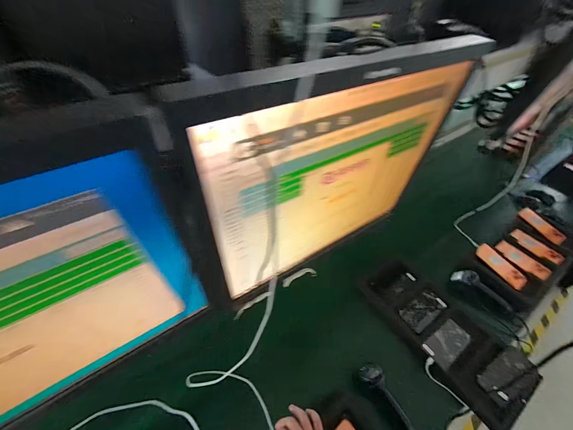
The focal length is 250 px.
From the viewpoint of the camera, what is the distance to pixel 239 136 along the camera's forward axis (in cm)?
18.8

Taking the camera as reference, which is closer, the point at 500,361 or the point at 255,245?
the point at 255,245

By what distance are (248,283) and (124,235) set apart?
0.195 meters

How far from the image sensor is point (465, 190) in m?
0.882

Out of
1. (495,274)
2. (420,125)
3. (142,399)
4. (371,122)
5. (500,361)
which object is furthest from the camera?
(495,274)

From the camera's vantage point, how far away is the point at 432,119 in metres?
0.340

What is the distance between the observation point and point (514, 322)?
2.578ft

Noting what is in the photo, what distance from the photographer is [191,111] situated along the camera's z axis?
0.152 meters

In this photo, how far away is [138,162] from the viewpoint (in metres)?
0.155

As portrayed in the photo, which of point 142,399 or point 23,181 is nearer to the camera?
point 23,181

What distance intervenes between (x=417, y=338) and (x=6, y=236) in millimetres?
876

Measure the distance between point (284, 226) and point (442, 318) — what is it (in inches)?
29.75

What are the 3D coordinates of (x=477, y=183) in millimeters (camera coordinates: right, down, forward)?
(648, -106, 843)

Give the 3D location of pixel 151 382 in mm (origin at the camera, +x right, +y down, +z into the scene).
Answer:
(-267, 331, 492)

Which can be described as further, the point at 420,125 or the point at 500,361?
the point at 500,361

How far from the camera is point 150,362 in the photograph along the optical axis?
1.630ft

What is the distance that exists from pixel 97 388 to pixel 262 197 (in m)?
0.464

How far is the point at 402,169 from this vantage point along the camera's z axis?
15.56 inches

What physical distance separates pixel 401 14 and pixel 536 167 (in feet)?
4.473

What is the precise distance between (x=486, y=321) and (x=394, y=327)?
12.22 inches

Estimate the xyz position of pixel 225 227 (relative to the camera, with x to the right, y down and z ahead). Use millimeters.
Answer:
(-60, 12, 248)

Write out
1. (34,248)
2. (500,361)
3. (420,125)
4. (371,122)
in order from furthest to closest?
(500,361) > (420,125) > (371,122) > (34,248)

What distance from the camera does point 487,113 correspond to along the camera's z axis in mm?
699
